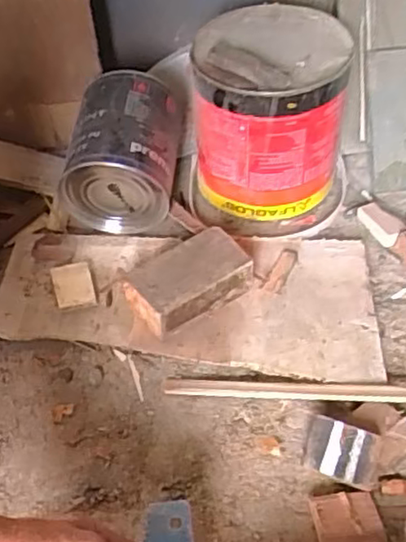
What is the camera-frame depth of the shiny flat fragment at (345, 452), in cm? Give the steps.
Opposite edges: (304, 440), (376, 464)
Physical span across the view ≈ 5.6 cm
Span in pixels = √((376 − 304)² + (464 − 440)²) = 76 px
Focal length ≈ 640 px
Depth = focal length × physical span ÷ span in pixels = 640 × 5.6 ÷ 76 = 47.2 cm
